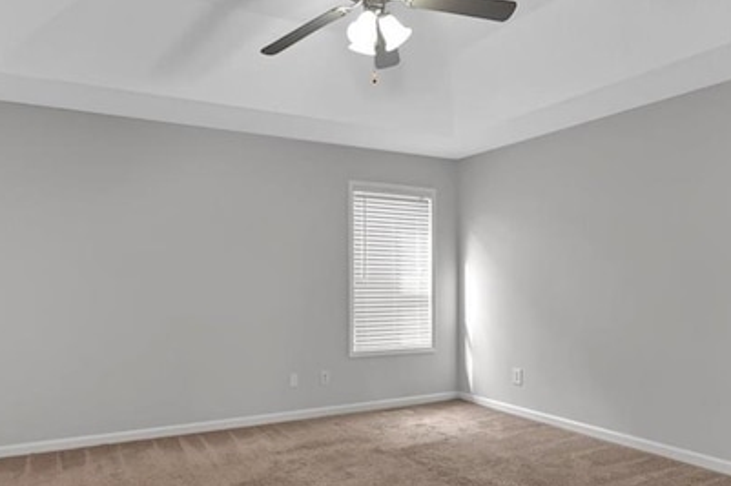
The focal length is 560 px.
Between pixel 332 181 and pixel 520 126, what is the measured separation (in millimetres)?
1691

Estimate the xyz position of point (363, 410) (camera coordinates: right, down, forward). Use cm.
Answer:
(-3, 163, 531)

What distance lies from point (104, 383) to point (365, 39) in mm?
3127

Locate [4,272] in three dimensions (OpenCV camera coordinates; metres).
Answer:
(-2.61, 0.21, 3.72)

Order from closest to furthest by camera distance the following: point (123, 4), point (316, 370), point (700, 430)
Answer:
point (123, 4)
point (700, 430)
point (316, 370)

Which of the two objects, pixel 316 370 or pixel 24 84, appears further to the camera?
pixel 316 370

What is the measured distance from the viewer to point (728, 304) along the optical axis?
4039 millimetres

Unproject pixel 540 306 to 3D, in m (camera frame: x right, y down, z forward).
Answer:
(1.55, 0.59, 5.23)

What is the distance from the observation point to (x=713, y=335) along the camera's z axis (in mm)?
4101

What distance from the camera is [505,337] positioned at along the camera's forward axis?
554 centimetres

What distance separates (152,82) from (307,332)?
2.49m

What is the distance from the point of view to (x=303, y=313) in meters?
5.04

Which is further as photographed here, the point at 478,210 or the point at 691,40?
the point at 478,210

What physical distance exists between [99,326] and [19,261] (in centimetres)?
74

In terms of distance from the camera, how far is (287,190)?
16.6 feet

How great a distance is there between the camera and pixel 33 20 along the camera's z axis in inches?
120

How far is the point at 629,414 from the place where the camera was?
14.8 feet

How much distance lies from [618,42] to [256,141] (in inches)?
110

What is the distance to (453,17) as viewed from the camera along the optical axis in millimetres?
3838

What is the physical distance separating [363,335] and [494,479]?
6.83 feet

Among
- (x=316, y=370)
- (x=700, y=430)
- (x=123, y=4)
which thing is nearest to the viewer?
(x=123, y=4)

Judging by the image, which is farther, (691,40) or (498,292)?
(498,292)

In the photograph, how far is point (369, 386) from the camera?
5.40 meters
